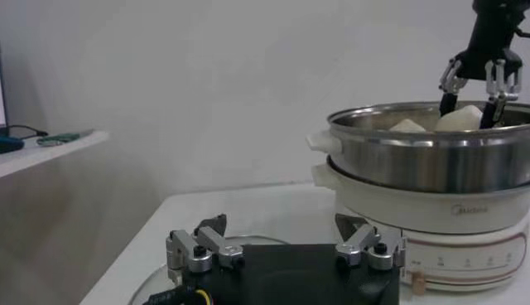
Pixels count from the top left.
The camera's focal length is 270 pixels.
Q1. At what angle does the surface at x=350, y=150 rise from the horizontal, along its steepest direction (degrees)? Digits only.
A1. 85

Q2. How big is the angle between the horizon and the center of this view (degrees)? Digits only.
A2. 15

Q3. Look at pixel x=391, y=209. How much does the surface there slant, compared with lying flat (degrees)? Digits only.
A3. 83

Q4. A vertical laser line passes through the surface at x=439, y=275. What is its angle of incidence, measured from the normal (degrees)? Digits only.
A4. 87

